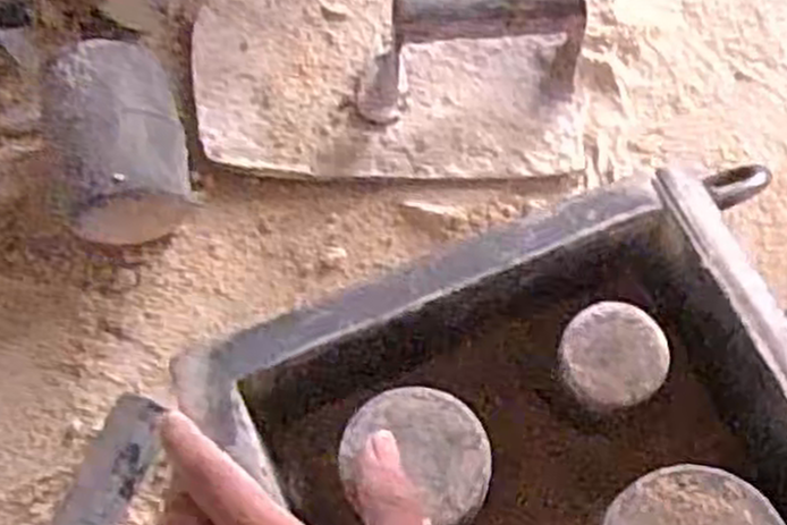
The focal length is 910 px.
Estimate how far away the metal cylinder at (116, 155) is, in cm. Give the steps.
Endpoints: (93, 40), (143, 245)
Actual size ≈ 11.4 cm
Size in the image = √((143 - 93)² + (245 - 40)²) = 211 px
Depth = focal length × actual size / size in the image = 910 × 11.4 / 211 = 49.2 cm
